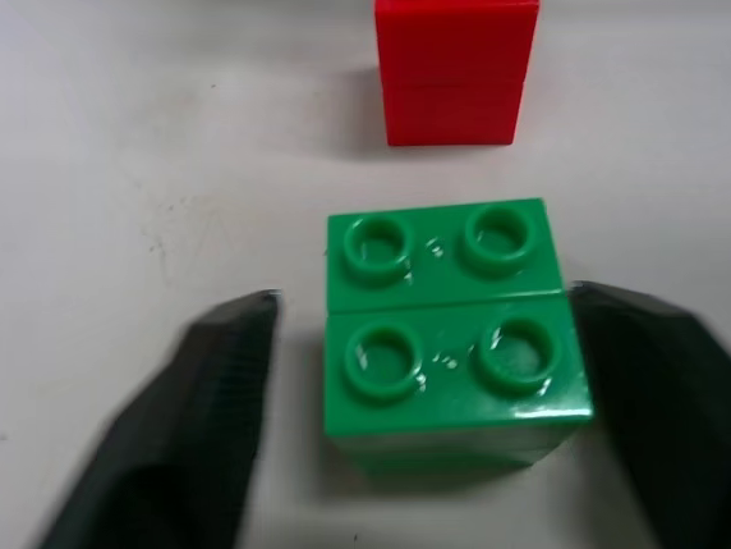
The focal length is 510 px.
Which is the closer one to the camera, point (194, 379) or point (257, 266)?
point (194, 379)

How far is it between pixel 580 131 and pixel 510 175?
23 mm

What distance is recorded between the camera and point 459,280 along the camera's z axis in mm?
80

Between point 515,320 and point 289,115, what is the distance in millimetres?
96

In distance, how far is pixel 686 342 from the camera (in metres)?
0.074

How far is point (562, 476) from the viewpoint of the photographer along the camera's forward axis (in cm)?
9.0

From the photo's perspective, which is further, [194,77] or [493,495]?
[194,77]

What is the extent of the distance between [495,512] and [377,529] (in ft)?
0.070

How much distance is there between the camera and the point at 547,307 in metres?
0.077

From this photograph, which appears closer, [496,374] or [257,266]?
[496,374]

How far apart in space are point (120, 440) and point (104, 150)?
0.348 feet

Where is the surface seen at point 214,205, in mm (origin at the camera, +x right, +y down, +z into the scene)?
(-39, -18, 133)

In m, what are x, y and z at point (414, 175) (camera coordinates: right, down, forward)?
(0.013, -0.025, 0.128)

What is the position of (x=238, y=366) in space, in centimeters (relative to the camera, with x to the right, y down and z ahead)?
(-2.1, 1.5, 8.3)

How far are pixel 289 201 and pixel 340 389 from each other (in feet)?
0.226

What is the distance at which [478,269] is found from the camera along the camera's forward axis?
80 mm

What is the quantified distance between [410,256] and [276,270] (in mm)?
48

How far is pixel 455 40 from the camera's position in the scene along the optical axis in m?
0.103

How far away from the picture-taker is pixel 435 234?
8.5 cm

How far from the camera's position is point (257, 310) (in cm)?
9.3

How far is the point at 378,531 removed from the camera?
9.0 cm
